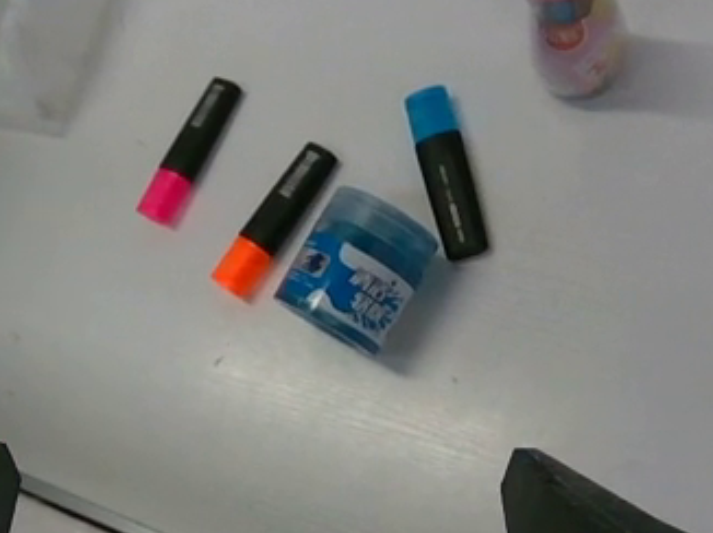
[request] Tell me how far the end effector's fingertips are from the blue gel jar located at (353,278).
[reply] 293 millimeters
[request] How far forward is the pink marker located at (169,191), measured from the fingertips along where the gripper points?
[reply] 358 millimeters
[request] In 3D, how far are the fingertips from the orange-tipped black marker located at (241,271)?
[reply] 376 millimeters
